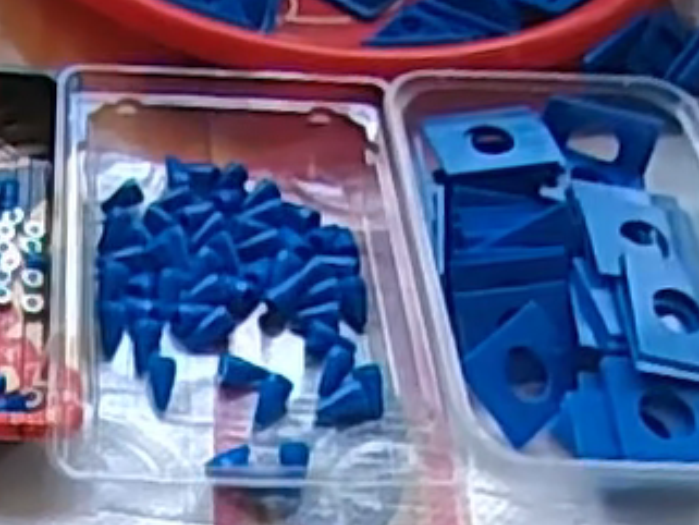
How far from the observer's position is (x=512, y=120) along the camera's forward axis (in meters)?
0.51

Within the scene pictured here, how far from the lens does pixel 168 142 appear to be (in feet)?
1.69

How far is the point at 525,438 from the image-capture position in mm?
444

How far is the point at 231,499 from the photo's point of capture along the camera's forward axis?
1.355 feet

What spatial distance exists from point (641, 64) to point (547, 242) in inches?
4.76

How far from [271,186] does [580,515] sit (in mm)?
153

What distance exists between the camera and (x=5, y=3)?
1.827 ft

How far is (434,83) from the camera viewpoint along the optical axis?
50.4cm

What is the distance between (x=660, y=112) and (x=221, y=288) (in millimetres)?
176

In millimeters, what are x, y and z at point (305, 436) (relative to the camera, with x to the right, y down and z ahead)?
(-14, 54, 432)

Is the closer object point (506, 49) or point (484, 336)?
point (484, 336)

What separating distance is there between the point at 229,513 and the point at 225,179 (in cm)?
13.4

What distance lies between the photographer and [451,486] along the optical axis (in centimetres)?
42.4

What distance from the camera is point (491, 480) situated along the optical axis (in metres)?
0.43

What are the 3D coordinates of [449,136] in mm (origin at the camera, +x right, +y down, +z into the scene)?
(35, -45, 496)

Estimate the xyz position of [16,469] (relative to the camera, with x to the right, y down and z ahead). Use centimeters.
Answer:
(-10.0, 6.3, 40.3)

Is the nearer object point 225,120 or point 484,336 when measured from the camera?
point 484,336

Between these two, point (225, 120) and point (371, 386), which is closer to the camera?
point (371, 386)

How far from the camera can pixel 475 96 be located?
509 mm

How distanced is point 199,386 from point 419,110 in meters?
0.13
